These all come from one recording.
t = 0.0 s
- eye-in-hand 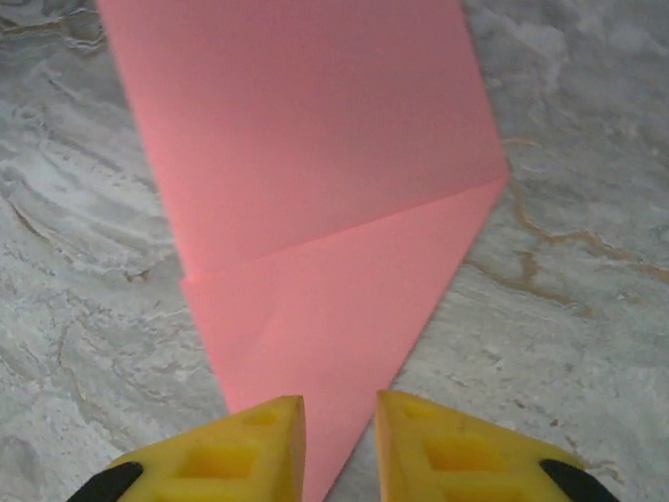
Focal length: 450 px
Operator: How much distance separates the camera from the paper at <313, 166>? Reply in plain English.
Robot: 13.6 cm from the camera.
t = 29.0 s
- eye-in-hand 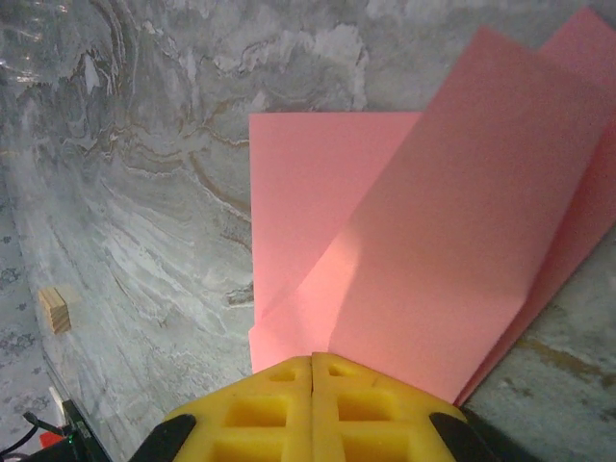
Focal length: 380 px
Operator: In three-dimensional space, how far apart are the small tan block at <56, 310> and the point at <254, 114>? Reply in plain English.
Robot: Best guess: 37.0 cm.
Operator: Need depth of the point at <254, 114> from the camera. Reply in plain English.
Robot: It's 9.6 cm away.
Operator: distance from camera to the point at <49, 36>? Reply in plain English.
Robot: Close to 22.9 cm.
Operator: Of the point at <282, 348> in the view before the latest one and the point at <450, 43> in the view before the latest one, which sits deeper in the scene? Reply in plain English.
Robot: The point at <282, 348> in the view before the latest one is the more distant one.
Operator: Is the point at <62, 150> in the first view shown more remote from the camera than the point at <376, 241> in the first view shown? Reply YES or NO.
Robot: YES
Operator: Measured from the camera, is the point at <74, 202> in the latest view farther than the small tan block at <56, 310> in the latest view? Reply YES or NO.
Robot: NO
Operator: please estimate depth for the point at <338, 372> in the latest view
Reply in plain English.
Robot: Its depth is about 8.2 cm.
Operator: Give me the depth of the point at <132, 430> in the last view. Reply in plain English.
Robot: The camera is 26.5 cm from the point at <132, 430> in the last view.
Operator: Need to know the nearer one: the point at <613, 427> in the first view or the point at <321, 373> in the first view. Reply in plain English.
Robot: Pretty sure it's the point at <613, 427> in the first view.
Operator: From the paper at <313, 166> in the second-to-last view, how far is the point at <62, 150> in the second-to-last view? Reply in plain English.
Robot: roughly 10.7 cm
